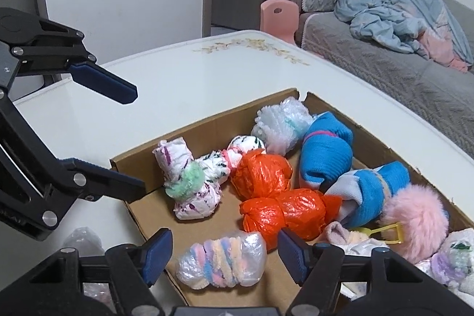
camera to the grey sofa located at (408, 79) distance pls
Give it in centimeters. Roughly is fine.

85 cm or so.

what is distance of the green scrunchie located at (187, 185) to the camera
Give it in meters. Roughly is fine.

Depth: 0.20 m.

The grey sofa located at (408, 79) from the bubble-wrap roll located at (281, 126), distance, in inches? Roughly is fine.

About 38 in, straight-line.

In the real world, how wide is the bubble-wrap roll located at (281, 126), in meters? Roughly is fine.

Looks like 0.05 m.

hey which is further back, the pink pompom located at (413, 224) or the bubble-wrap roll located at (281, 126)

The bubble-wrap roll is farther.

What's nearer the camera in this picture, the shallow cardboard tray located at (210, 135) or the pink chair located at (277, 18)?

Pretty sure it's the shallow cardboard tray.

